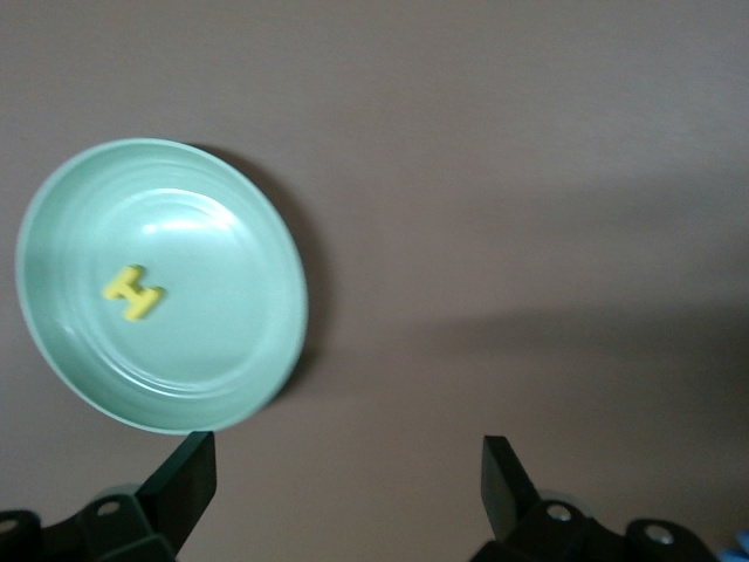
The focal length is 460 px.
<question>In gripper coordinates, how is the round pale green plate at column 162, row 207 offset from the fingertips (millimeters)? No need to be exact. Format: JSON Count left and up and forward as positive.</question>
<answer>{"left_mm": 136, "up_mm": 102, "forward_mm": 151}</answer>
